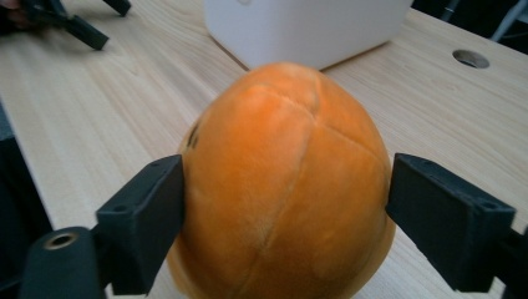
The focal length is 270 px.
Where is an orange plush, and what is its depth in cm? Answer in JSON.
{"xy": [287, 234], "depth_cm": 7.9}
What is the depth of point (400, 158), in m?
0.088
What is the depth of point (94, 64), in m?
0.319
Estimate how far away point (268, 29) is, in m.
0.263
